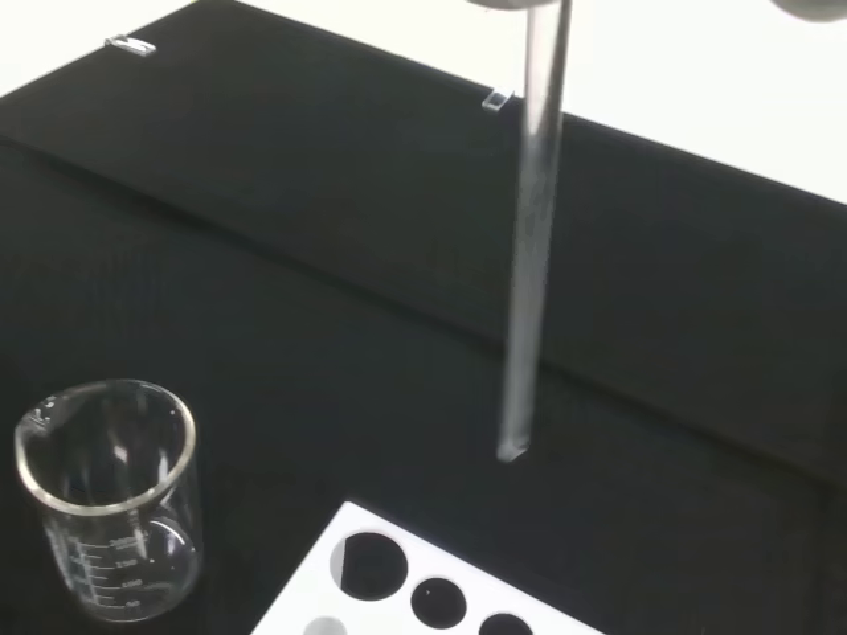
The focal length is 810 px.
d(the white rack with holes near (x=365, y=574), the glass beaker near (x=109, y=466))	13.7 cm.
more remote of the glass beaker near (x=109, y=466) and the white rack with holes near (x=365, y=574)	The glass beaker.
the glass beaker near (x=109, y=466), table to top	9.8 cm.
